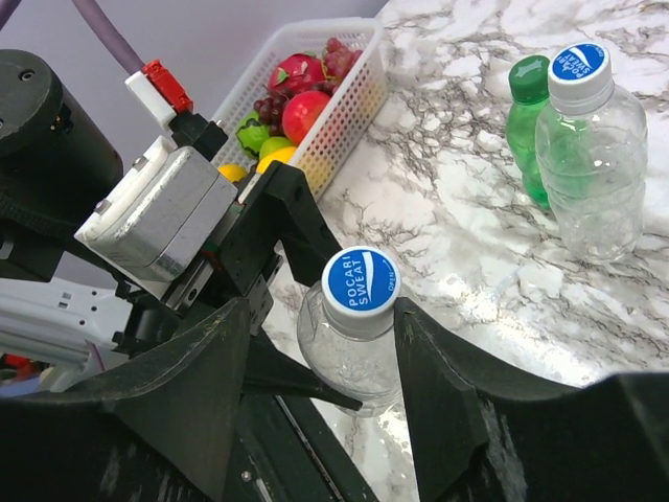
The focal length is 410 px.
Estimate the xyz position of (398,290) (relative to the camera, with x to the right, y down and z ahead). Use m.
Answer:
(0.022, 0.013, 0.148)

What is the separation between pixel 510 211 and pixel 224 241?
1.124 ft

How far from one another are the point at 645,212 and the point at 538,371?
0.562ft

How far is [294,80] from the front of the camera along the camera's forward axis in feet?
2.043

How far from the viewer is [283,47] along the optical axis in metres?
0.697

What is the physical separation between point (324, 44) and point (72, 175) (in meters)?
0.554

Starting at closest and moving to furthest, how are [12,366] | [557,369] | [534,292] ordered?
[557,369] < [534,292] < [12,366]

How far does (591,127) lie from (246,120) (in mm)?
523

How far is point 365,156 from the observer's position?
0.595 m

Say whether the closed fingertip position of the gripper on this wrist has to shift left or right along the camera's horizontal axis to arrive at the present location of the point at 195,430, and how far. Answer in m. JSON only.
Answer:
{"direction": "left", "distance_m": 0.026}

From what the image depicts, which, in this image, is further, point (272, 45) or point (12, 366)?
point (12, 366)

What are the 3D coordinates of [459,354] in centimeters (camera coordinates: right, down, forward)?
(2.7, 2.2, 9.1)

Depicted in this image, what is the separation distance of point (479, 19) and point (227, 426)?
656 millimetres

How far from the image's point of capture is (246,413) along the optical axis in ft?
1.669

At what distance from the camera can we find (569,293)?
368mm

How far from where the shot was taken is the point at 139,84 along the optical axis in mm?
137

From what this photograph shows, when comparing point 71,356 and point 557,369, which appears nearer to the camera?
point 557,369

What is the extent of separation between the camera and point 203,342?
100mm

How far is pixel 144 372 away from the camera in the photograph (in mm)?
82

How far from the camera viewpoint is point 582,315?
35.4 cm

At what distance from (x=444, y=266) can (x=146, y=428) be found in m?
0.408

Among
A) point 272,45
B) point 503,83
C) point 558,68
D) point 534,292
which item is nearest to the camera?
point 558,68

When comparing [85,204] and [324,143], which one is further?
[324,143]

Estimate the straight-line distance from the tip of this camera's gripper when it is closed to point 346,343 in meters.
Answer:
0.035

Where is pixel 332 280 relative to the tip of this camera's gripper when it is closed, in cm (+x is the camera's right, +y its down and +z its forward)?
(0.4, -1.0, 0.2)

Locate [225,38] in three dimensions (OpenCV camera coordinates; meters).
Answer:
(-0.183, -0.351, 0.666)

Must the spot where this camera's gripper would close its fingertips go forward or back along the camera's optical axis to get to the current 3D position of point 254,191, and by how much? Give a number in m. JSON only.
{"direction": "forward", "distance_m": 0.051}
